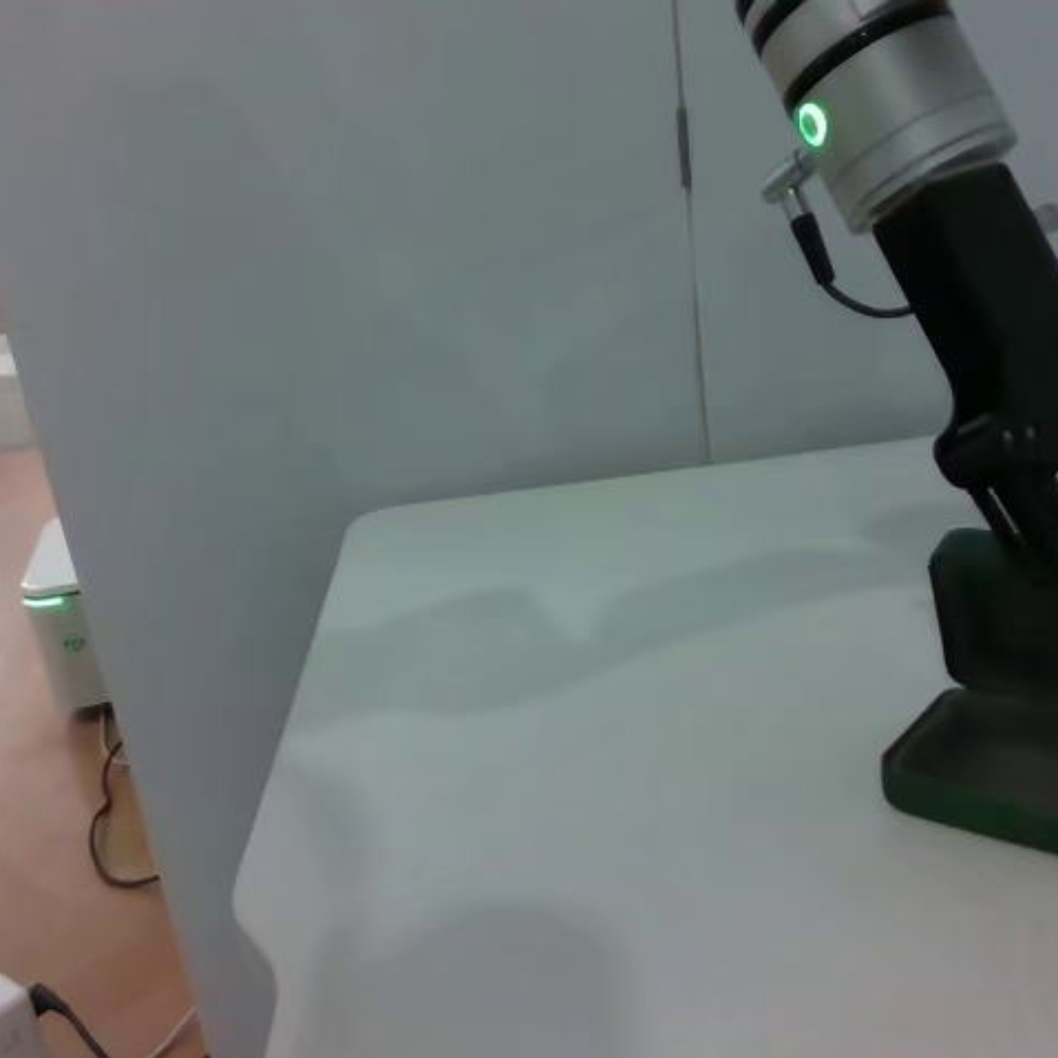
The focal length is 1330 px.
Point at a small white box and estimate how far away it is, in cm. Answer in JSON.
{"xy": [49, 584], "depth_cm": 216.8}
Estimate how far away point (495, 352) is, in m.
0.813
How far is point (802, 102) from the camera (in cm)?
45.9
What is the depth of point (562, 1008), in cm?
39.7
